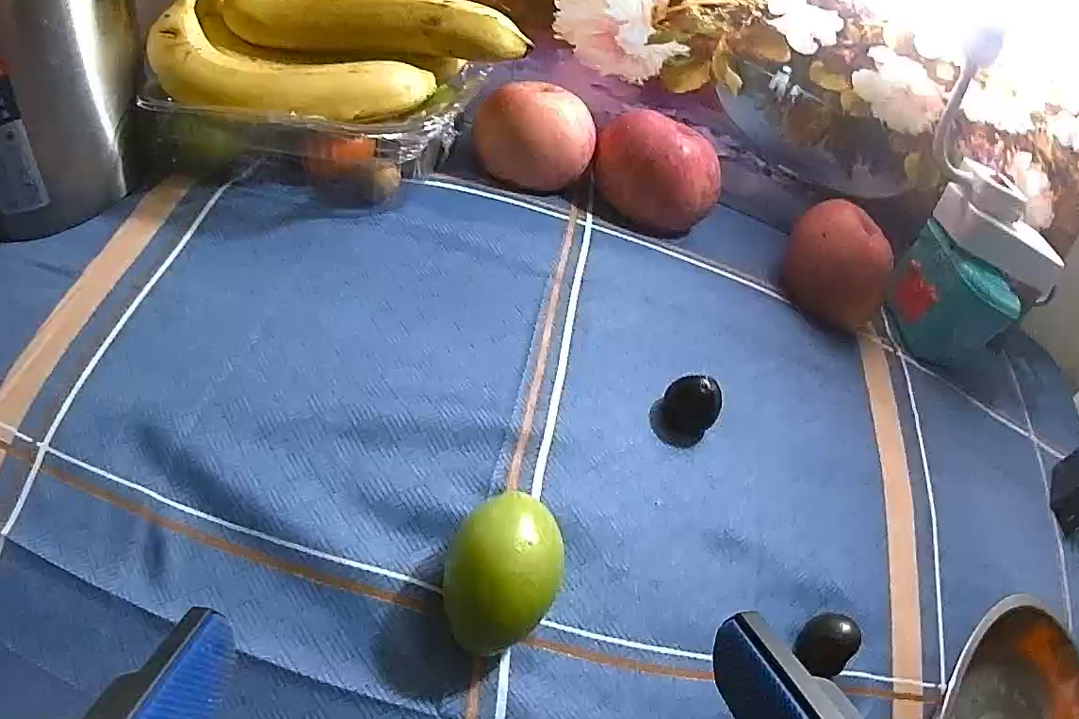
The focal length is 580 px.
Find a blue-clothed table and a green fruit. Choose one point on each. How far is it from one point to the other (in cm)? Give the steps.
Blue-clothed table: at (291, 342), depth ≈ 23.7 cm
Green fruit: at (501, 572), depth ≈ 17.0 cm
Gap in the image plane ≈ 11.8 cm
Depth gap = 23.7 − 17.0 = 6.7 cm
Distance = √(gap in the image plane² + depth gap²) = √(11.8² + 6.7²) = 13.6 cm
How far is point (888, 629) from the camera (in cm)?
21.2
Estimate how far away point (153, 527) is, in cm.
18.8
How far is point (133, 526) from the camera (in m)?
0.186
